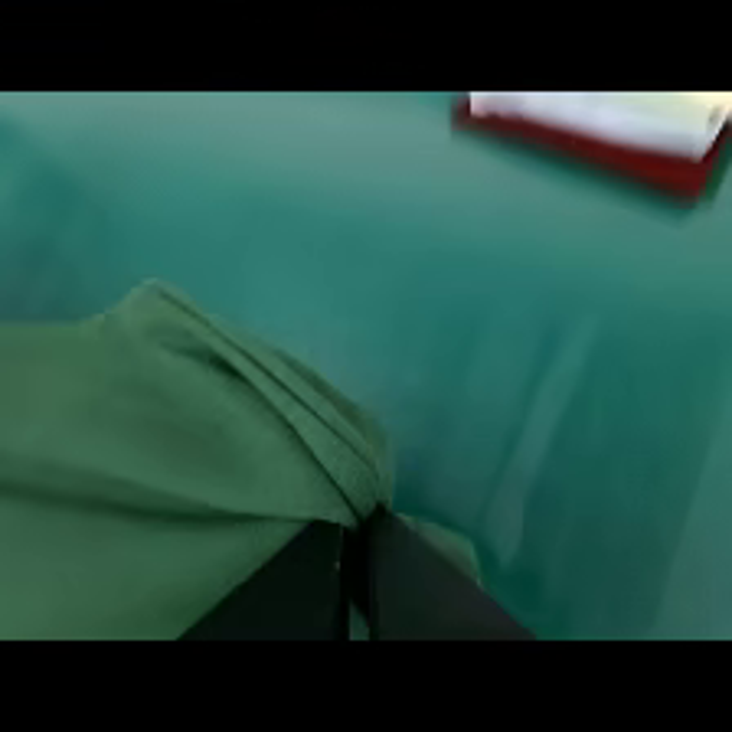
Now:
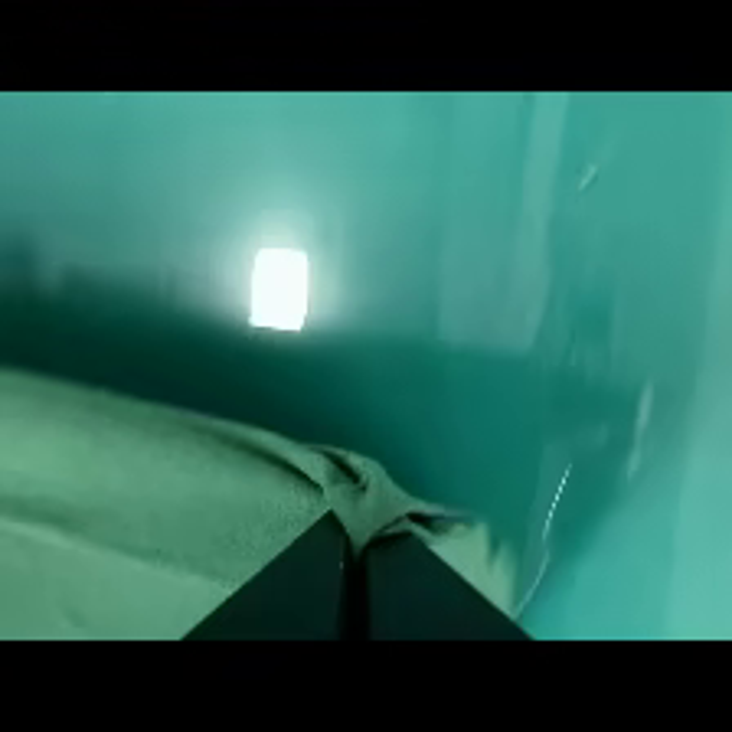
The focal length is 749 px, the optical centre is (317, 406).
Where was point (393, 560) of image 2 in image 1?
on the gripper
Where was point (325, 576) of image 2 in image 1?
on the gripper
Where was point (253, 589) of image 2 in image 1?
on the gripper
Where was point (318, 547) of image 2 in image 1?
on the gripper
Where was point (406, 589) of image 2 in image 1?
on the gripper
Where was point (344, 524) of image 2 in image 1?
on the gripper
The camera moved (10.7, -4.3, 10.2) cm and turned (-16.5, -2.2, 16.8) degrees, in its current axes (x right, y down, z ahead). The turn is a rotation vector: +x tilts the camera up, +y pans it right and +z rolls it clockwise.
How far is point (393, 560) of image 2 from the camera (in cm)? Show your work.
In image 1: it moves with the camera, so can't triangulate
Depth ≈ 15.7 cm
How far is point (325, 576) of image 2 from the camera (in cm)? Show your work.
In image 1: it moves with the camera, so can't triangulate
Depth ≈ 14.9 cm
